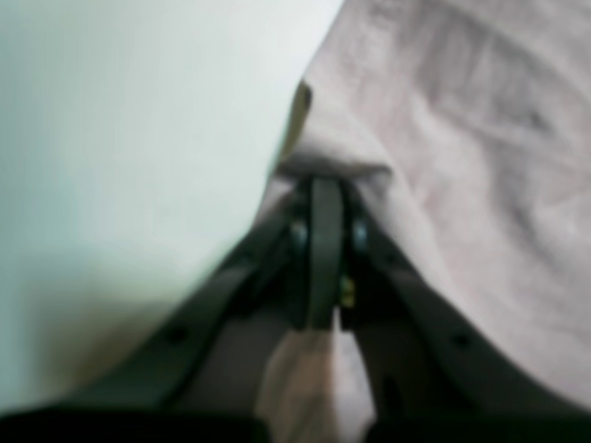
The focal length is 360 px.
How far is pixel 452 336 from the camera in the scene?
62mm

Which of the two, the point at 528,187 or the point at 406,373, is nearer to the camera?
the point at 406,373

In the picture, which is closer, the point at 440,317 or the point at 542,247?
the point at 440,317

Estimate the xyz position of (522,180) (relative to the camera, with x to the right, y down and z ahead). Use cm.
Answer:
(8.5, -1.6, 12.8)

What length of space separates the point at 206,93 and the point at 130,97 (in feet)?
0.076

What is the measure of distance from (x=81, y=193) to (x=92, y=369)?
0.061 metres

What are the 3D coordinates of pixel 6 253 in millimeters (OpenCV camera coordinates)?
(-93, 10, 120)

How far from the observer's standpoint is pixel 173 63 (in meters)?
0.112

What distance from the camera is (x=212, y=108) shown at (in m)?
0.115

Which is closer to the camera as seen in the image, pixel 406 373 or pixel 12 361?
pixel 406 373

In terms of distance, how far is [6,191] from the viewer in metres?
0.117

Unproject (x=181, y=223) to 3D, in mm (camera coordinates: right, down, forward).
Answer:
(-37, 1, 119)

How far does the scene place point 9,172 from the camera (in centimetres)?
11.6

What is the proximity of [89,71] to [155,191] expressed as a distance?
0.040 metres

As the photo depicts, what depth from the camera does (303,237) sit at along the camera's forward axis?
97 millimetres

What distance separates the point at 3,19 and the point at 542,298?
20.3 cm

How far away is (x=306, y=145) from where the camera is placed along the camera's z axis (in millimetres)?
115

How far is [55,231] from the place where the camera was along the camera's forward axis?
0.119 meters

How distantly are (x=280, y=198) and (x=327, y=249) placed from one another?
0.031 metres

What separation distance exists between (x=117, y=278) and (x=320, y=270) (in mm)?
71

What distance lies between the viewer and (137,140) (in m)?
0.115
